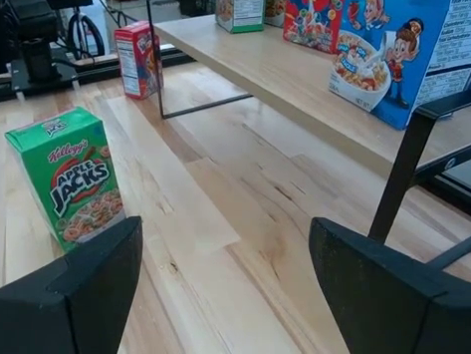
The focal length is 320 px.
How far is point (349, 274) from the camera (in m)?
0.082
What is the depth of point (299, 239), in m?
0.323
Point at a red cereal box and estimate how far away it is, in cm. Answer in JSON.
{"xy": [312, 10], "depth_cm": 31.5}
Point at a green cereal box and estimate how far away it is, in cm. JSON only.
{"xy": [60, 145], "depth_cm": 26.5}
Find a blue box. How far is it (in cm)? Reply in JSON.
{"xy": [431, 29], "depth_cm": 16.2}
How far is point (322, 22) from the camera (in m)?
0.311
